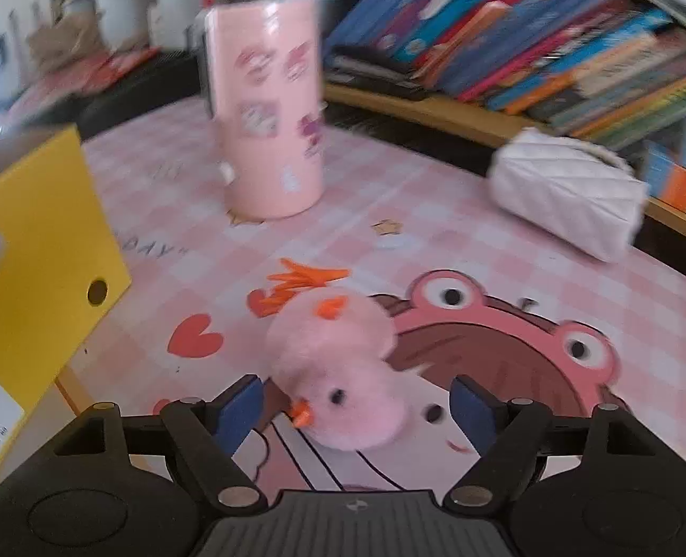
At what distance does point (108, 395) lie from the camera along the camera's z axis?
18.2cm

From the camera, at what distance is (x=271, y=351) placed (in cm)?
17.2

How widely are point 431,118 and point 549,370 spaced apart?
291 mm

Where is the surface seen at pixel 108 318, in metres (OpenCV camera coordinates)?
(-0.152, 0.025, 0.223)

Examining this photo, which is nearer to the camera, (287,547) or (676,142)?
(287,547)

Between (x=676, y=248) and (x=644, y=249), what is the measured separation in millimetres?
38

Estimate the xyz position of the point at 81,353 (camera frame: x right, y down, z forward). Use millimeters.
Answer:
(-160, 45, 201)

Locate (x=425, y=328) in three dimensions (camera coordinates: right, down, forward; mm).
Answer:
(47, 28, 219)

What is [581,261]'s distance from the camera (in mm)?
263

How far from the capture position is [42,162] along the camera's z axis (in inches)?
6.05

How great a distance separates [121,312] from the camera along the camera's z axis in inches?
8.94

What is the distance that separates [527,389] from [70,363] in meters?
0.263

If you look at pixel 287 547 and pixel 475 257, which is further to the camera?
pixel 475 257

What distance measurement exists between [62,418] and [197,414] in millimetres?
146

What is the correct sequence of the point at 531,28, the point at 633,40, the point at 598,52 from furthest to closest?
the point at 531,28
the point at 598,52
the point at 633,40

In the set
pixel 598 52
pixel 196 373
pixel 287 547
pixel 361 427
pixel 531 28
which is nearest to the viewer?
pixel 287 547

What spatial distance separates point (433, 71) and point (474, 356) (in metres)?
0.341

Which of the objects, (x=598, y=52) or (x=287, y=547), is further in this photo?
(x=598, y=52)

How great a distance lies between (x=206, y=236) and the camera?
0.283 m

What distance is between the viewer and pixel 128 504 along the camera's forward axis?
49 mm

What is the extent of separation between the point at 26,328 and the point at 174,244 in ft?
0.440

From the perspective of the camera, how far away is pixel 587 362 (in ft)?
0.647

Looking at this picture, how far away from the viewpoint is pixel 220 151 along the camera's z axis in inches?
10.55
